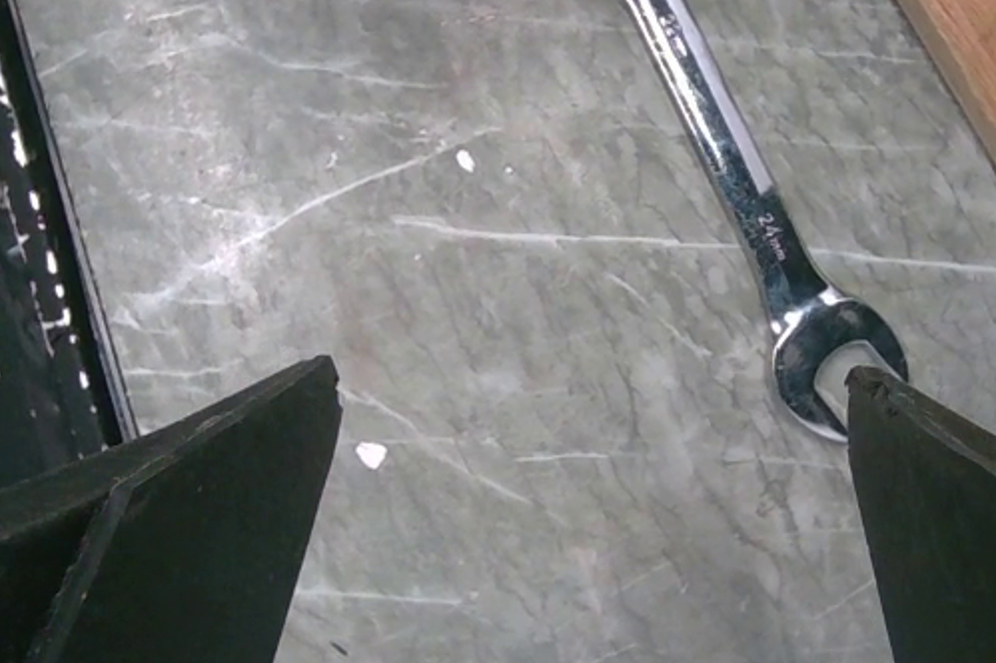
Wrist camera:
[INFO] the wrench lateral displacement: Right 76 millimeters.
[INFO] the wrench distance to camera: 301 millimeters.
